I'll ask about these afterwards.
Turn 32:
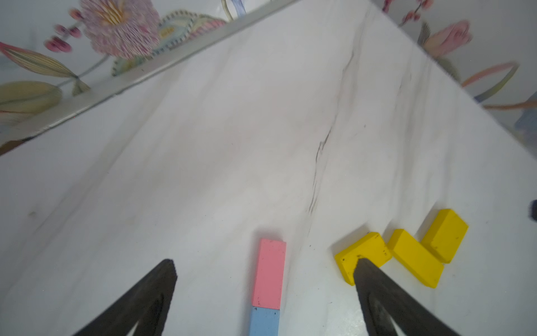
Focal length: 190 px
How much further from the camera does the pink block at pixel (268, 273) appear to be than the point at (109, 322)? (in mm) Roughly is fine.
137 mm

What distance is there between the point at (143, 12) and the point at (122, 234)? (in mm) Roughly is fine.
266 mm

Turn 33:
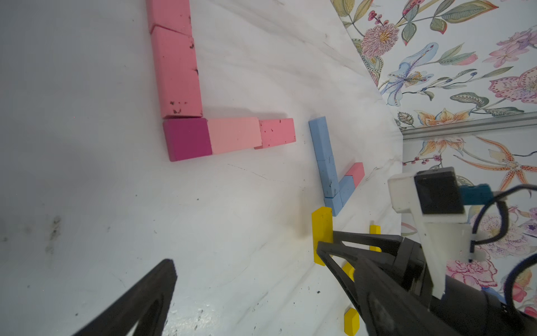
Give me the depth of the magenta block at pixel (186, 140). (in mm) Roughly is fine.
146 mm

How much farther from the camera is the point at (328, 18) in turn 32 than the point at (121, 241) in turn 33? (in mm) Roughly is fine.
214 mm

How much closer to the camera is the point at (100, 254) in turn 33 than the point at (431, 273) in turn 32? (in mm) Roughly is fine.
98 mm

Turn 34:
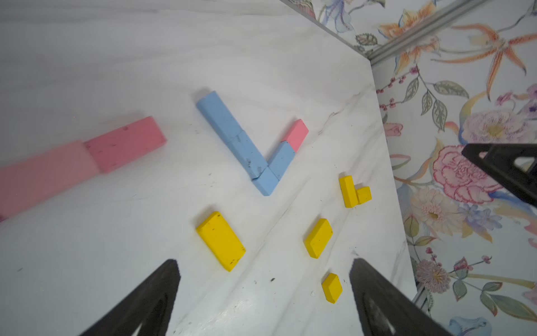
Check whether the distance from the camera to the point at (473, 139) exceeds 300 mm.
yes

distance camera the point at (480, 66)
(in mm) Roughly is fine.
505 mm

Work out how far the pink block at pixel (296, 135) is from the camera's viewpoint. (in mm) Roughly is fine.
328 mm

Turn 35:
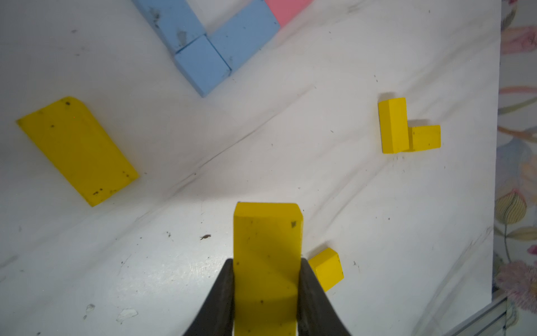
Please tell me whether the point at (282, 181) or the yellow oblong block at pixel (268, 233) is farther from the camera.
the point at (282, 181)

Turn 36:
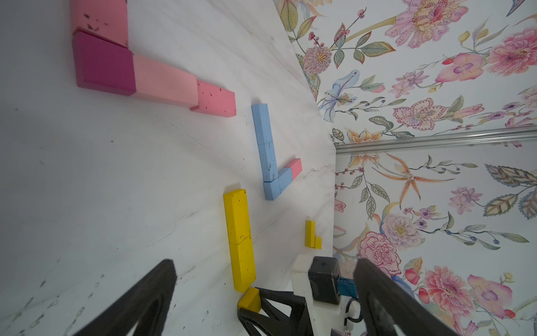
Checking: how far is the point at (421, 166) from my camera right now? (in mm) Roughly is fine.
746 mm

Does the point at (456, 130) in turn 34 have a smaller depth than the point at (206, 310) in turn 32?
no

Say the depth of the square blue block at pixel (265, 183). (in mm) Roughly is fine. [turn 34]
268 mm

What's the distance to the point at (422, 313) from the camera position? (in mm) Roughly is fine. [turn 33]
62 mm

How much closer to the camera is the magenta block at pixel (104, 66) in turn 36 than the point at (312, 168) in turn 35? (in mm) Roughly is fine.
71 mm

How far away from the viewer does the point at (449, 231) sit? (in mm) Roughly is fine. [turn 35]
304 mm

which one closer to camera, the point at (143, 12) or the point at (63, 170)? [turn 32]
the point at (63, 170)

